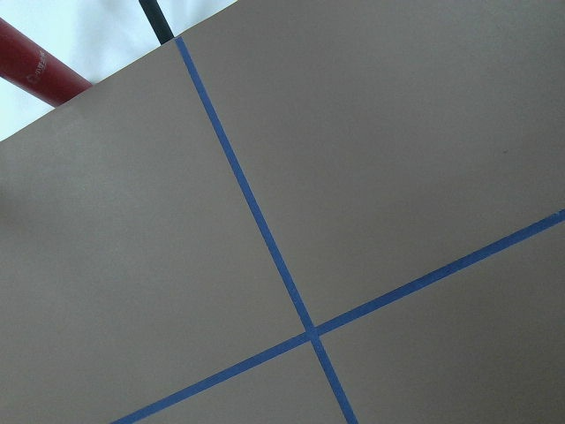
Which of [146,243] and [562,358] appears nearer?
[562,358]

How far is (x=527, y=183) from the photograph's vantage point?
1.335 feet

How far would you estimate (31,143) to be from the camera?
0.54 meters

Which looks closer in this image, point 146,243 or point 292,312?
point 292,312

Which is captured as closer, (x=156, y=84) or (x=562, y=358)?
(x=562, y=358)

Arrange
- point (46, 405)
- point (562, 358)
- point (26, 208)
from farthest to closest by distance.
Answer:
1. point (26, 208)
2. point (46, 405)
3. point (562, 358)

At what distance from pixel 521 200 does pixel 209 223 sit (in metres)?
0.33

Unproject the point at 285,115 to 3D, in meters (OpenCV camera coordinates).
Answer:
(0.003, -0.114, 0.471)

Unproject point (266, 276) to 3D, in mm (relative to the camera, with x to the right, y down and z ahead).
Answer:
(-18, 67, 446)

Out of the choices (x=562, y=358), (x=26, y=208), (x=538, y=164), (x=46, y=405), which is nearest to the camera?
(x=562, y=358)

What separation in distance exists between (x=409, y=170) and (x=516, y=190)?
10.4 cm

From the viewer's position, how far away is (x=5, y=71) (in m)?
0.51

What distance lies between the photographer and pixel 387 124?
17.53 inches

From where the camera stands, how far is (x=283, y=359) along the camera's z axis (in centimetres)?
42.8

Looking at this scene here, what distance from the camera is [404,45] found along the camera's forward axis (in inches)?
17.93

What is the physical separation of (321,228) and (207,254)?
0.433 feet

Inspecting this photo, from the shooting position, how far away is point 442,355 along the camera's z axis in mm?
398

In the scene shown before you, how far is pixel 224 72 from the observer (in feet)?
1.63

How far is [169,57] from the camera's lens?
1.691 ft

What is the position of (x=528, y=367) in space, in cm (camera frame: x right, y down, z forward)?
(22.9, 14.3, 38.1)

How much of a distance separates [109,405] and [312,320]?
249 millimetres

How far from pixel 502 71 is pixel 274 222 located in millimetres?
288

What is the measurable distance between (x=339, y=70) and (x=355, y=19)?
6.4 cm
